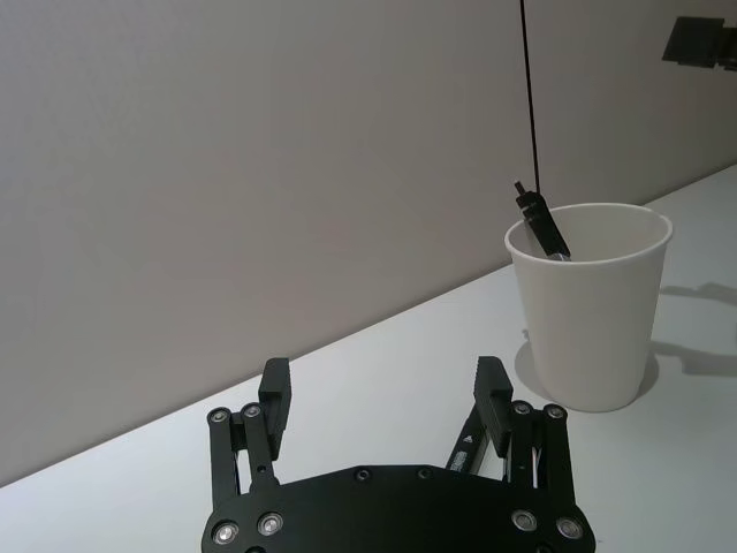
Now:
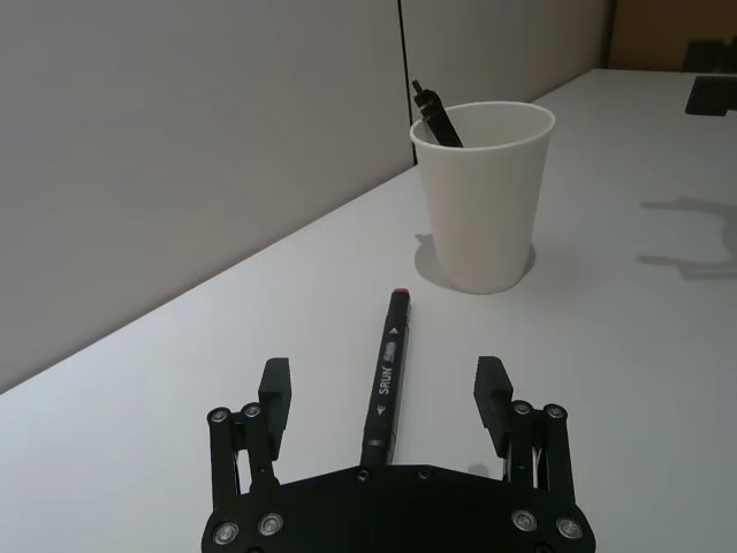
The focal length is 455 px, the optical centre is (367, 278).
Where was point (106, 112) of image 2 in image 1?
[243, 208]
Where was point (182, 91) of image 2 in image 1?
[307, 189]
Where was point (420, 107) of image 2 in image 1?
[522, 208]
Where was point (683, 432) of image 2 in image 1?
out of view
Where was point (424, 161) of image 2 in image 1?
[518, 266]
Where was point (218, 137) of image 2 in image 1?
[335, 227]
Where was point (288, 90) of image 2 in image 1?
[405, 183]
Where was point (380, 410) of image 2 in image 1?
hidden
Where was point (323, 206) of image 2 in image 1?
[435, 290]
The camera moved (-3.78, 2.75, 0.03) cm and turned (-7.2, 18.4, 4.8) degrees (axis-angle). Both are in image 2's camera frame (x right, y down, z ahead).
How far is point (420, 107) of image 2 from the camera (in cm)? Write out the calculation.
Match in image 1: (522, 208)
Lens distortion: small
With the camera's turn undone = (522, 208) rotated by (7.2, -18.4, -4.8) degrees = (364, 146)
Disparity in x = 364 - 420 = -56 px
Pixels from centre = 364 - 367 = -3 px
Depth = (focal length * move right - pixels from centre * move ahead) / disparity = (455 * (-3.78) - (-3) * 0.03) / (-56) = (-1719.9 - (-0.09)) / (-56) = -1719.81 / (-56) = 30.7 cm
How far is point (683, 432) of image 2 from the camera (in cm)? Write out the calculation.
Match in image 1: out of view, so can't triangulate
Depth by eye ≈ 22.1 cm
